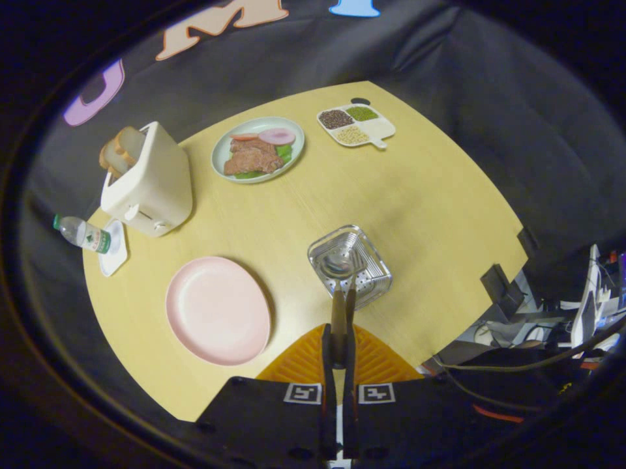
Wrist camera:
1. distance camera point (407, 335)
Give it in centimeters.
Approximately 29.8 cm.
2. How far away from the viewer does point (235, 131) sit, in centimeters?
About 45.0 cm from the camera.
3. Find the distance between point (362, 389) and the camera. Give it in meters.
It's roughly 0.058 m from the lens.
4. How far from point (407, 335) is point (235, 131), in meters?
roughly 0.623 m
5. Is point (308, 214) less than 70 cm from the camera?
yes
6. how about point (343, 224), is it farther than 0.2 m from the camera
yes
